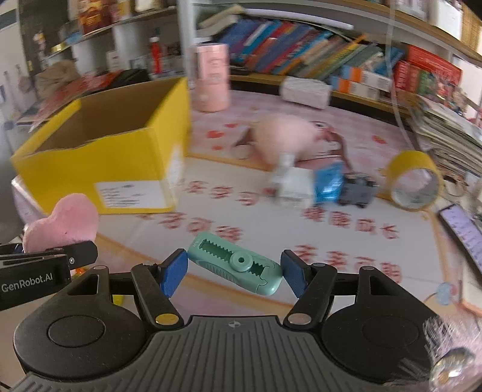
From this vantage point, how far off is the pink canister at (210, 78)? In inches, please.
17.1 in
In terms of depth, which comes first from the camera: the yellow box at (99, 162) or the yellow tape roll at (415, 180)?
the yellow box
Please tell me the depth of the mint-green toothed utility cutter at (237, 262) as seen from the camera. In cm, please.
13.0 cm
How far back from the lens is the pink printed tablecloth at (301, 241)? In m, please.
0.237 m
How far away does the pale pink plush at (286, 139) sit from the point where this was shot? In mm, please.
293 mm
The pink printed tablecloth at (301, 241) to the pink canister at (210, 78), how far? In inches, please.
15.2 in
